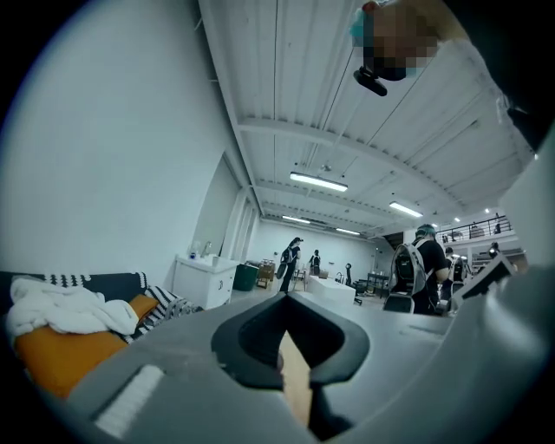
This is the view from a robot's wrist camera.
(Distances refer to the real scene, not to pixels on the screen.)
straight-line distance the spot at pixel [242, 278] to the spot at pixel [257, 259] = 1.6 metres
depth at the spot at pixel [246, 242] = 4.2 metres
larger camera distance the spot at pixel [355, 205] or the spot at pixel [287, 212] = the spot at pixel [287, 212]
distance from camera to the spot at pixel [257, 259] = 4.4 metres
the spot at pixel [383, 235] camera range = 4.3 metres
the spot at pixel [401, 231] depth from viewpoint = 4.1 metres
